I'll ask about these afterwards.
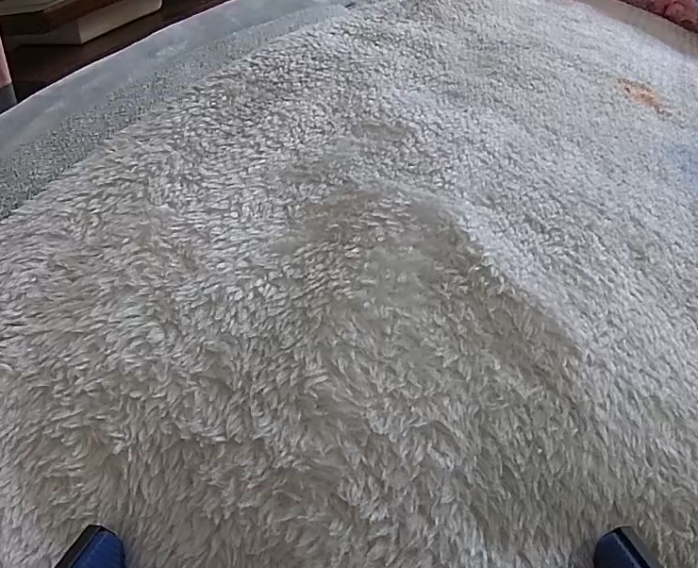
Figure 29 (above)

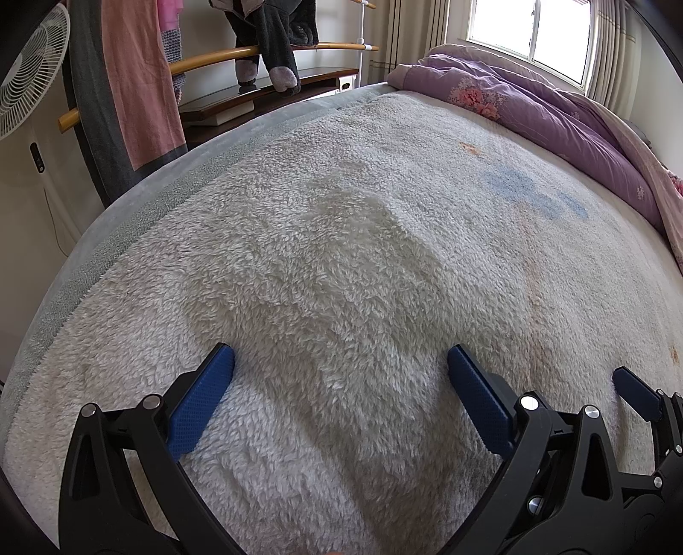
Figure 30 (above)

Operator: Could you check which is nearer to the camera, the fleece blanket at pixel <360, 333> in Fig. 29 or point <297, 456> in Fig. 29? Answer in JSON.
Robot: {"result": "point <297, 456> in Fig. 29"}
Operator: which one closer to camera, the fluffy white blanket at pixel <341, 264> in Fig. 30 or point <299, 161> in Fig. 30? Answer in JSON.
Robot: {"result": "fluffy white blanket at pixel <341, 264> in Fig. 30"}
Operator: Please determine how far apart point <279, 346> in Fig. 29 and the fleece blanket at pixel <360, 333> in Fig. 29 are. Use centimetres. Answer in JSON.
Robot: {"result_cm": 1.9}
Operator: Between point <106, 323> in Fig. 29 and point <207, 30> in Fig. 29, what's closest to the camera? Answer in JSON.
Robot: {"result": "point <106, 323> in Fig. 29"}
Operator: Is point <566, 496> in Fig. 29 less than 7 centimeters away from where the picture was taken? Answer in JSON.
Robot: {"result": false}
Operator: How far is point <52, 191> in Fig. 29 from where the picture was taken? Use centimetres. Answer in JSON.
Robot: {"result_cm": 17.2}
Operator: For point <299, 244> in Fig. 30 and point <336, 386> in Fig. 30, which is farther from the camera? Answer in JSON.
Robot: {"result": "point <299, 244> in Fig. 30"}
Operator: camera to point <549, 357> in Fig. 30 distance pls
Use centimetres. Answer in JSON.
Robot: {"result_cm": 10.2}
